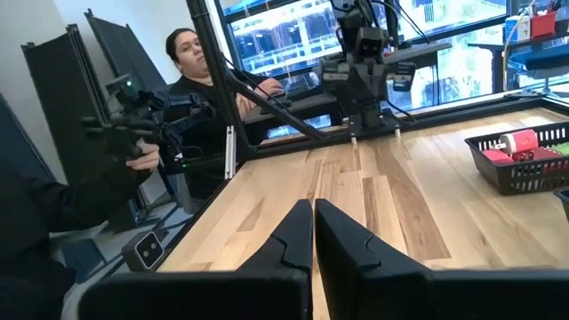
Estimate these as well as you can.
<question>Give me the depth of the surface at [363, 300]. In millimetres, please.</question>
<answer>57 mm</answer>
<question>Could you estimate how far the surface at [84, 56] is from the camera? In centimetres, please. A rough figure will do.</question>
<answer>249 cm</answer>
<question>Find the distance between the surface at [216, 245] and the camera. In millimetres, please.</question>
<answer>459 mm</answer>
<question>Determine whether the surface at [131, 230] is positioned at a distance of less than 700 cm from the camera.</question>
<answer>yes</answer>
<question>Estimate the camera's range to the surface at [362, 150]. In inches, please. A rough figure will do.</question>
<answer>27 in</answer>
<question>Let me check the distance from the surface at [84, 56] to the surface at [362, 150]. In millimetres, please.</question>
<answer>2828 mm</answer>
